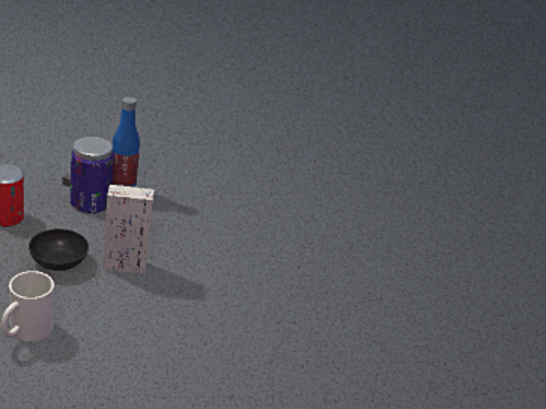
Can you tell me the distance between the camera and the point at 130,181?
1.518 meters

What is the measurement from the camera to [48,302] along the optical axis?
43.60 inches

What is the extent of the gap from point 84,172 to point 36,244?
0.190 meters

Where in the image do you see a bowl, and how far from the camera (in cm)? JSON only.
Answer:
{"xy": [57, 248], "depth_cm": 133.9}

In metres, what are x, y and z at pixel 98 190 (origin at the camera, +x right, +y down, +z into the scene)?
(-0.363, -0.030, 1.445)

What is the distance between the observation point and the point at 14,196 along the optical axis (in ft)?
4.416

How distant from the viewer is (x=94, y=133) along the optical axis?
1.792m

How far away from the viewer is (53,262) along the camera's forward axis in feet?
4.277

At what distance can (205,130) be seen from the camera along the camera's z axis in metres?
1.915

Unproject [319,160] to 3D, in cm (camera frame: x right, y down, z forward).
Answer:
(11.7, -11.5, 187.3)

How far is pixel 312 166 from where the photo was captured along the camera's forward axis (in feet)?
6.027

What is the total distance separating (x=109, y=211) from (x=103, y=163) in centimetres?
19.8

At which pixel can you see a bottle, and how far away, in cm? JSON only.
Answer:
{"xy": [127, 146], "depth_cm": 146.8}

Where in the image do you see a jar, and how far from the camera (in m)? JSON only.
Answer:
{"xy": [91, 173], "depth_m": 1.418}

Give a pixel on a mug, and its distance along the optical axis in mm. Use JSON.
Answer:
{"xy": [29, 312], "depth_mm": 1091}

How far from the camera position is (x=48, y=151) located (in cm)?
167.1
